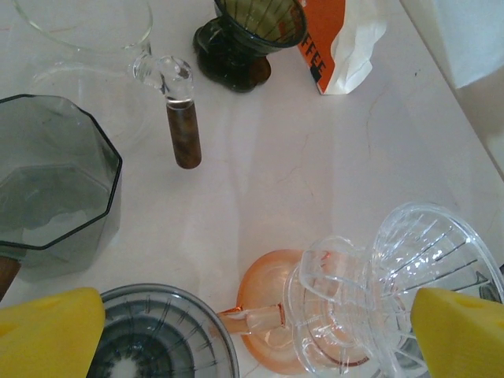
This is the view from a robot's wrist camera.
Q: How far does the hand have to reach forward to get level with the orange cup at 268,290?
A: 14.5 cm
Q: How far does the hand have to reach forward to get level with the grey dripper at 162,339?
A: 6.7 cm
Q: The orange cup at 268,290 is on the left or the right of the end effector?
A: right
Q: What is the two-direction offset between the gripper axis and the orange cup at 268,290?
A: right by 1.3 cm, down by 13.5 cm
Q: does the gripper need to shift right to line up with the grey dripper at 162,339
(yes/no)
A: no
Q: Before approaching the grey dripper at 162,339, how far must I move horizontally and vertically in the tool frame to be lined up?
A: left by 6.0 cm, down by 10.1 cm
